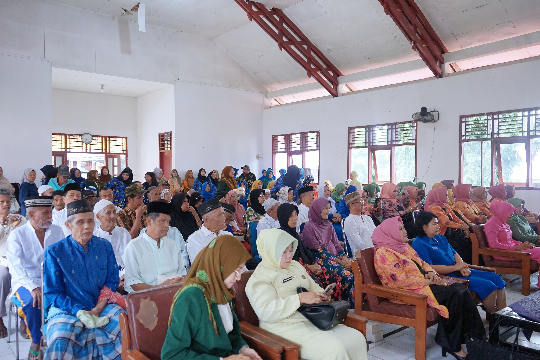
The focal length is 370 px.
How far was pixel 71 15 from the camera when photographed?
906cm

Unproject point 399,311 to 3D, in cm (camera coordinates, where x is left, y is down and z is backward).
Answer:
(-98, 100, -285)

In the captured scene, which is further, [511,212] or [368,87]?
[368,87]

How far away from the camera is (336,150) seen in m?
10.6

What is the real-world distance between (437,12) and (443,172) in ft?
11.0

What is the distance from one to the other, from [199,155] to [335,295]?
28.2ft

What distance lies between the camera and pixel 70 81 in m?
10.3

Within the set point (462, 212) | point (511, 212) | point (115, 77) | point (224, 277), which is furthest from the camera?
point (115, 77)

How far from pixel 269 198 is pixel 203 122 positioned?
7.82 meters

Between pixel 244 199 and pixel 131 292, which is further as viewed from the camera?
pixel 244 199

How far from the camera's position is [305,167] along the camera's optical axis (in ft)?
37.2

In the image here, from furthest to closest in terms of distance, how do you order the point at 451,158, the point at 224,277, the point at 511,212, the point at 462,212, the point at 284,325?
the point at 451,158
the point at 462,212
the point at 511,212
the point at 284,325
the point at 224,277

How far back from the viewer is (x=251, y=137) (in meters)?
12.6

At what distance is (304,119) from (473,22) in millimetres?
5101

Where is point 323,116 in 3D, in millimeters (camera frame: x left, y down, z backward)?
(-1562, -1824, -10820)

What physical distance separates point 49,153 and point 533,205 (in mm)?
10418

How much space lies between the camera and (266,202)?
4.19 metres

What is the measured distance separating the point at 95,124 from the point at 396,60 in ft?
29.9

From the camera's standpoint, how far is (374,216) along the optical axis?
5492 mm

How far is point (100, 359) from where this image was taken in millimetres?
2150

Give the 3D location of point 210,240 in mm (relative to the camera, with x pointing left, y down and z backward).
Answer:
(504, 512, -3168)

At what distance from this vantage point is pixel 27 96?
27.8ft

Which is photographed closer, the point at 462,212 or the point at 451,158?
the point at 462,212
